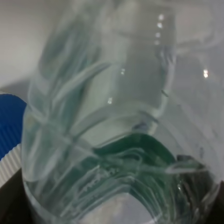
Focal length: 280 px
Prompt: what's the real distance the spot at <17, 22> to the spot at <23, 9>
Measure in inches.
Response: 0.4 inches

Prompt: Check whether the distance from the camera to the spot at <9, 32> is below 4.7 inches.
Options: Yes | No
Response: No

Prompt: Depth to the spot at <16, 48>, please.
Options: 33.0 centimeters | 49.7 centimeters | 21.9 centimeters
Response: 21.9 centimeters

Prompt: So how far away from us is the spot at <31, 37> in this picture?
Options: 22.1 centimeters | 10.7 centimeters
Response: 22.1 centimeters

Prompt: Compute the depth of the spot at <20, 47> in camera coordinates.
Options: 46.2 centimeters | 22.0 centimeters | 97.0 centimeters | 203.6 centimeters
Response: 22.0 centimeters

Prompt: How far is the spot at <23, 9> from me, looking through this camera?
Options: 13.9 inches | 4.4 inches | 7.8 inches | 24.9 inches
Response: 7.8 inches

